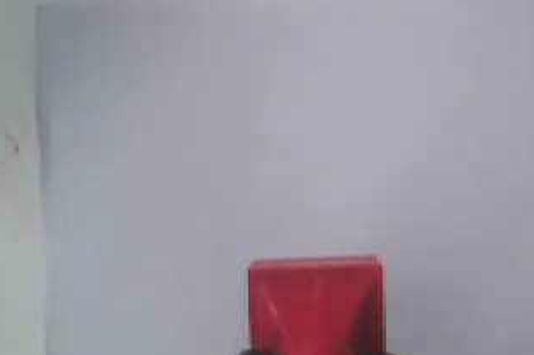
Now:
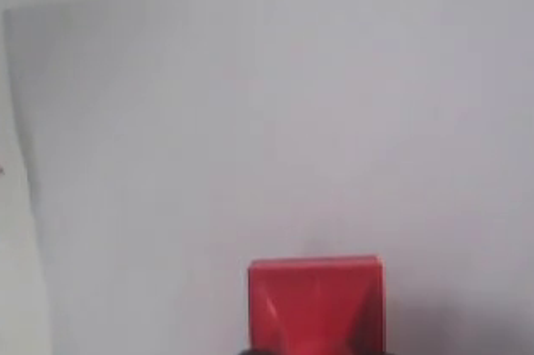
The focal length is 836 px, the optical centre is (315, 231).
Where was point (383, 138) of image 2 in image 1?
[368, 162]
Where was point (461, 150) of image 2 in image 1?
[437, 181]
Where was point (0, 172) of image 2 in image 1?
[16, 151]
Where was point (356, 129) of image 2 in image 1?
[345, 151]
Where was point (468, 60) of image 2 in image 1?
[452, 101]
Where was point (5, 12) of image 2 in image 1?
[38, 6]
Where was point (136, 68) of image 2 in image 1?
[152, 72]
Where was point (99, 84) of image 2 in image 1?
[116, 82]
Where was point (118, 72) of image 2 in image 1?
[135, 73]
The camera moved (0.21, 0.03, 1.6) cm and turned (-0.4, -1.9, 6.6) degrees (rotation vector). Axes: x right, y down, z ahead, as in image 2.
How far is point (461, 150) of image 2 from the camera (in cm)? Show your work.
Same point in image 1: (437, 181)
Lens distortion: small
With the camera's turn undone = (437, 181) rotated by (0.4, 1.9, -6.6) degrees = (459, 159)
Parallax in y = 159 - 150 = 9 px, too small to triangulate
Depth ~ 16.0 cm
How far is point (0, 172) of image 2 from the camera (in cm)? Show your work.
Same point in image 1: (16, 151)
Lens distortion: small
With the camera's turn undone = (16, 151) rotated by (0.4, 1.9, -6.6) degrees = (39, 179)
Parallax in x = 39 - 0 = 39 px
Pixels from centre = 39 - 315 = -276 px
Depth = (focal length * move right - pixels from centre * move ahead) / parallax = (836 * 0.21 - (-276) * 1.6) / 39 = (175.56 - (-441.6)) / 39 = 617.16 / 39 = 15.8 cm
